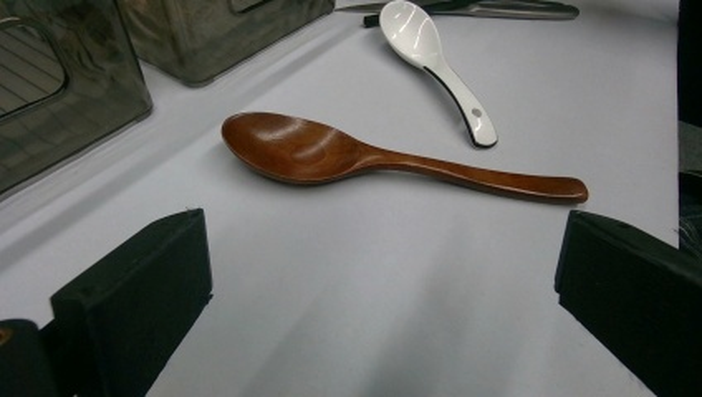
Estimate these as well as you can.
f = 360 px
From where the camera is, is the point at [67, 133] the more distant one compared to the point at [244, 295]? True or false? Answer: True
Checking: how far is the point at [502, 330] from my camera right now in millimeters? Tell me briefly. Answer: That's 139 mm.
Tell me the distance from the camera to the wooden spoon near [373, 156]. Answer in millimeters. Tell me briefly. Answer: Roughly 174 mm.
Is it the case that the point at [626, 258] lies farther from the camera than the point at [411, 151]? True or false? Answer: False
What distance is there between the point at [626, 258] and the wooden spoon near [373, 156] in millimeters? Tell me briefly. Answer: Around 118 mm.
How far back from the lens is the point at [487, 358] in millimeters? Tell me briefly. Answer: Around 132 mm.
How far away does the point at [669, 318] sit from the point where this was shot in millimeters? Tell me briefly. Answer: Roughly 61 mm from the viewpoint.
